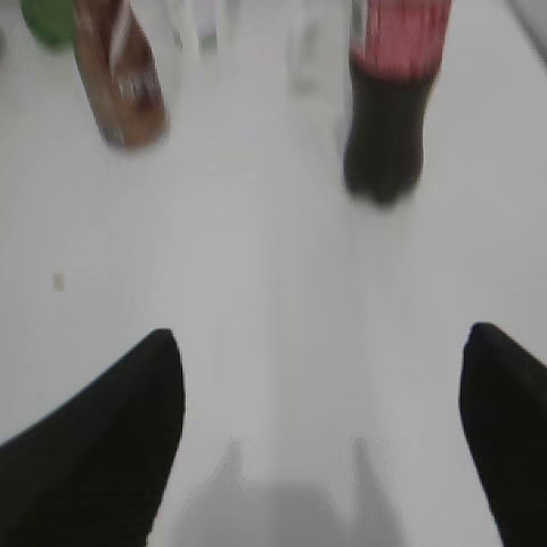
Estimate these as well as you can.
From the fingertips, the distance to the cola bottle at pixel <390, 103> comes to 0.271 m.
